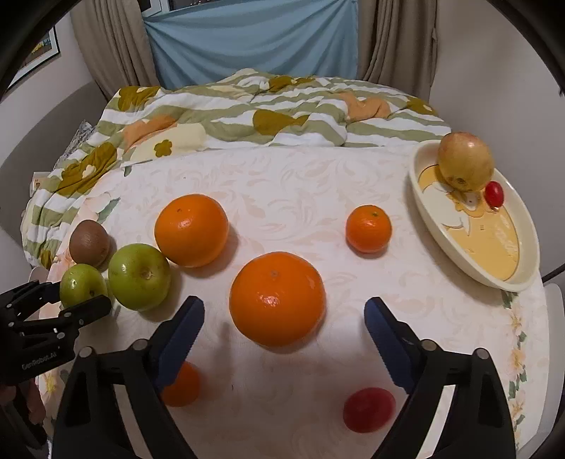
Quick one: depth of pixel (304, 154) in metres? Roughly is fine.
0.24 m
How much farther from the camera is pixel (442, 109) than pixel (330, 276) in metres? Roughly is fine.
0.61 m
Pixel (273, 239) — depth in metres? Roughly is fine.
0.18 m
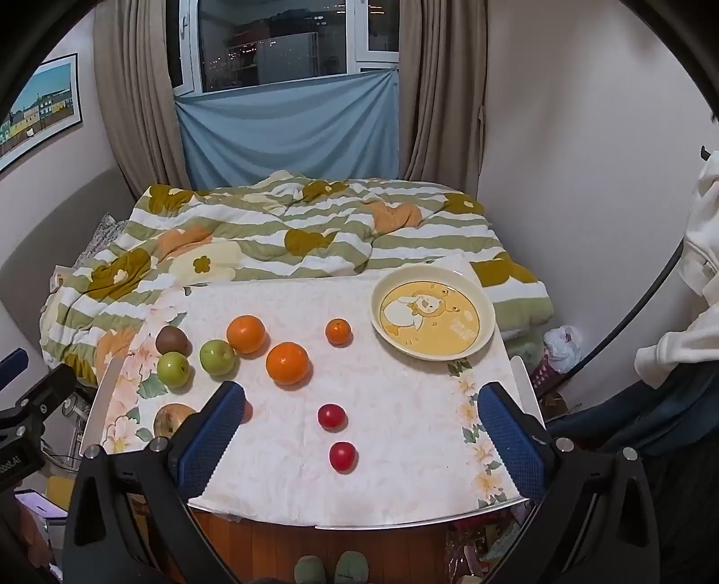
Quick one: depth of pixel (237, 470) in metres? Roughly is fine.
0.27 m
How much farther from the camera is pixel (250, 216) than pixel (586, 346) in metres? Roughly is fine.
0.34 m
Pixel (201, 125) — depth in metres? Roughly is fine.
1.17 m
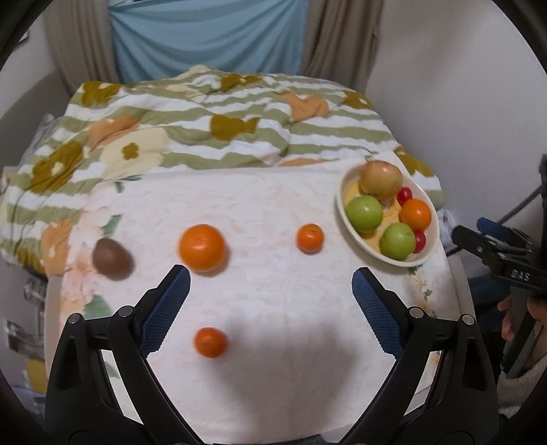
Quick one: depth of pixel (397, 192) in metres? Roughly is fine.
0.29 m
How much farther from the camera is pixel (306, 141) than pixel (286, 306) in metres? Roughly is fine.
0.49 m
Pixel (382, 70) — depth in metres? Roughly is fine.
0.92 m
